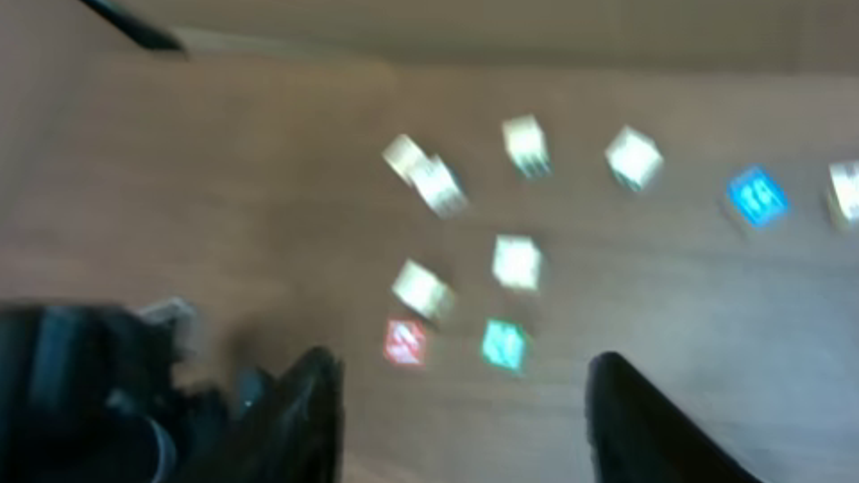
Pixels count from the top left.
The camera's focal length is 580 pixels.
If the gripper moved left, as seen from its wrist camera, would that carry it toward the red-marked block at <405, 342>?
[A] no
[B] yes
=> B
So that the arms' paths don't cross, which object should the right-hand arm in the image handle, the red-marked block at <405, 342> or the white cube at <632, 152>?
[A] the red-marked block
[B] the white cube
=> B
